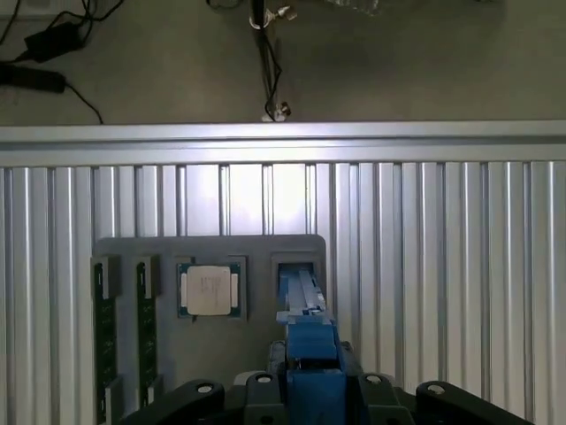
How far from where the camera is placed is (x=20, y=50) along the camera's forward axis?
1.147 m

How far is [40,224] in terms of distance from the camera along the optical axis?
31.3 cm

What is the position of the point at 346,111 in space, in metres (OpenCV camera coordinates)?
(0.210, -0.346, 1.140)

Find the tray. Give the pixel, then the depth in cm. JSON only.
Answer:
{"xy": [256, 252], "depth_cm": 31.0}

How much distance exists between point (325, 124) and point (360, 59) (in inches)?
37.82

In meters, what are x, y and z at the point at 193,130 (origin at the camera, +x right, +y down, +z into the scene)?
(-0.081, -0.078, 0.316)

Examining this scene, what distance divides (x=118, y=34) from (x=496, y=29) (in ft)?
4.168

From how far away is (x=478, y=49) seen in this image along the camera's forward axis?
45.33 inches

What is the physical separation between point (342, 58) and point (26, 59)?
1051 mm

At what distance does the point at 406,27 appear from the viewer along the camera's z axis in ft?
3.778

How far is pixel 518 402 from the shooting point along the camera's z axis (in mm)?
314

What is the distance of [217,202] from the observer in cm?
31.5

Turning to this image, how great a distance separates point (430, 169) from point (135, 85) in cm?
111.7

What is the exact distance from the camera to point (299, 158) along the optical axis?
0.316 metres

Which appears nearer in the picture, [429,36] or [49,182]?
[49,182]

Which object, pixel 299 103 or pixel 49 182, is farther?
pixel 299 103

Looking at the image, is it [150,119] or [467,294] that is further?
[150,119]

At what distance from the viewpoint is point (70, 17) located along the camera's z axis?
3.762ft
